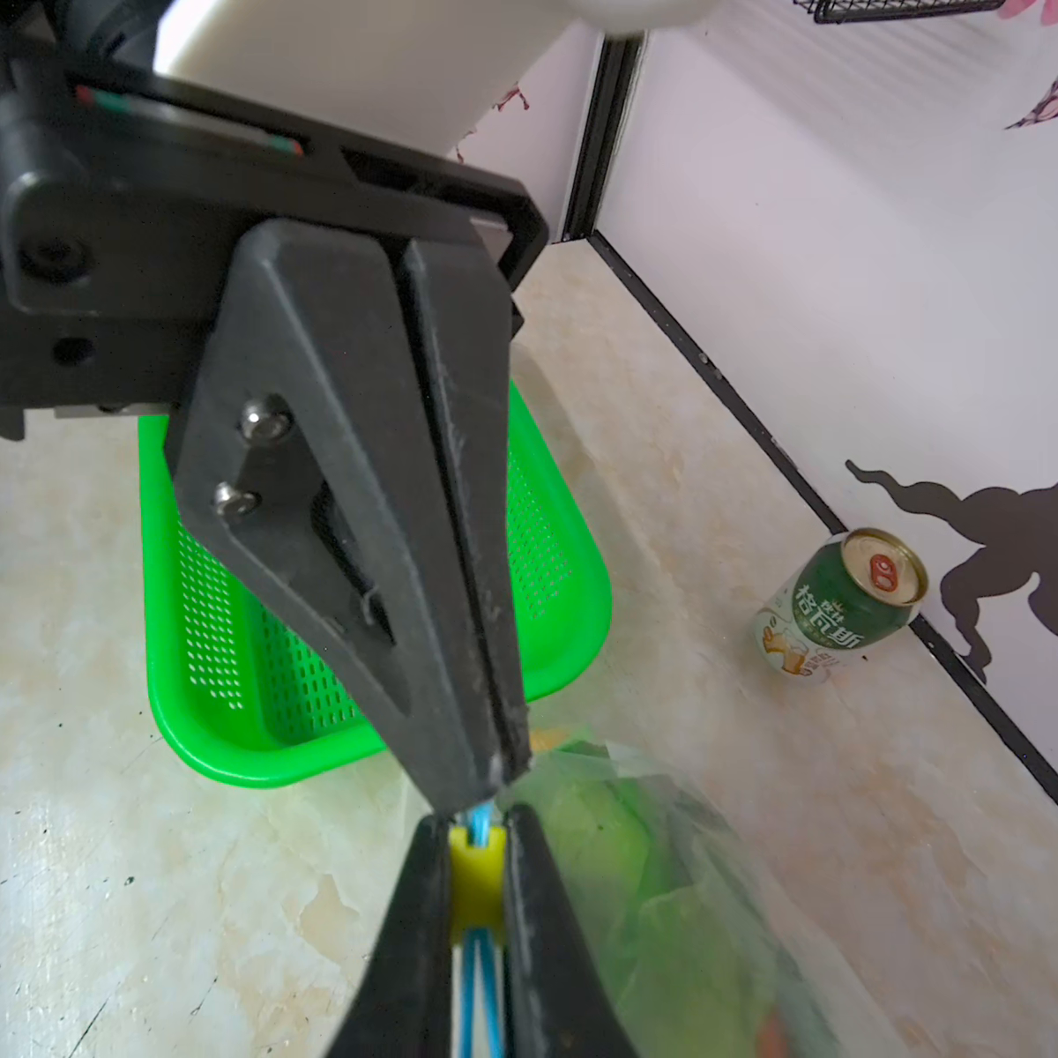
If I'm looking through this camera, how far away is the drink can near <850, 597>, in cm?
Roughly 36.9 centimeters.

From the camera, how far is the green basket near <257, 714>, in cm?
38.5 centimeters or so.

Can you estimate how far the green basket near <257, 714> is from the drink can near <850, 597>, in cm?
Roughly 38.2 centimeters.

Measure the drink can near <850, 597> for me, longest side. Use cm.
About 11.7 centimeters.

